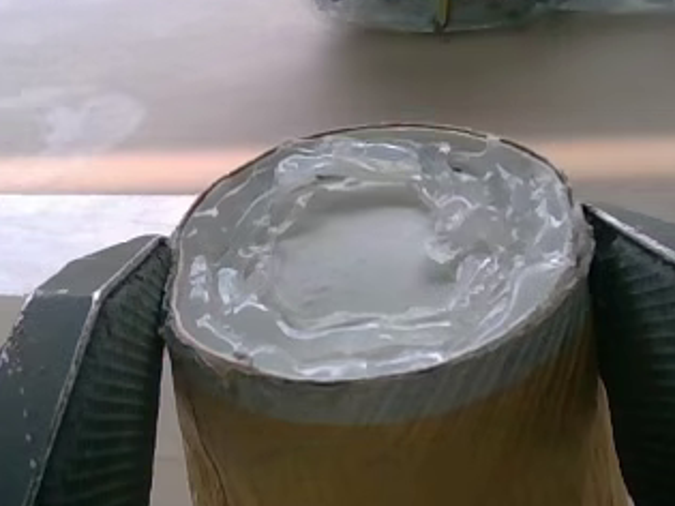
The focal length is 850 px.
Input: the depth at the spot at pixel x=369, y=464, in mm? Answer in JSON.
Output: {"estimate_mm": 86}
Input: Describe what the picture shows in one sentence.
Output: Two dark ridged gripper fingers hold a round, brownish-yellow object with a grey rim and a shiny, clear, uneven layer on its top.
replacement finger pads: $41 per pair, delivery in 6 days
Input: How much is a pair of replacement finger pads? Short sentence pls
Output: A pair of replacement finger pads costs $41.
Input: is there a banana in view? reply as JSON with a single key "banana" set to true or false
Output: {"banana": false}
Input: Give me the depth of the point near x=397, y=423. (Unit: mm) Answer in JSON.
Output: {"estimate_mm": 83}
Input: Now find how far the point near x=397, y=423 is from the spot at pixel x=116, y=125. (Unit: mm) Answer in JSON.
Output: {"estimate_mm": 329}
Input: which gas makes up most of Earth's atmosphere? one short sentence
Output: Nitrogen makes up most of Earth's atmosphere.
Input: Next, the distance between the spot at pixel x=369, y=464 and the spot at pixel x=538, y=382. (Unit: mm) Answer in JSON.
Output: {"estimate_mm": 19}
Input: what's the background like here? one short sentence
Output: It's a pale, blurry greyish-white background with a pinkish band across it.
